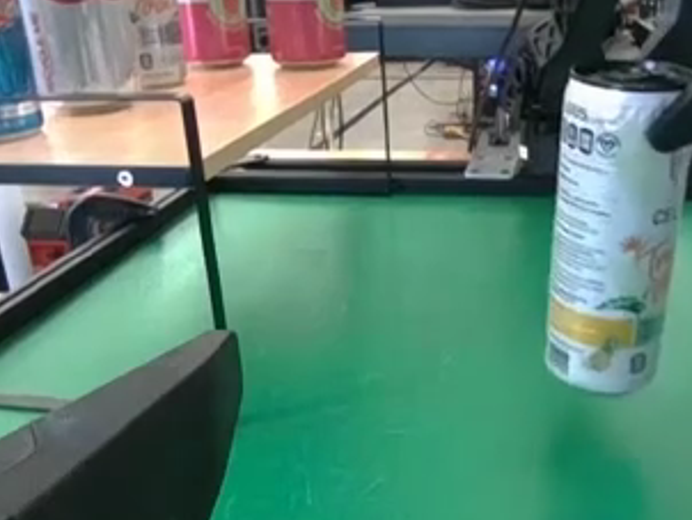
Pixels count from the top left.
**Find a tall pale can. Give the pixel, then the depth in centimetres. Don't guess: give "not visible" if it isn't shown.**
<608, 227>, 32 centimeters

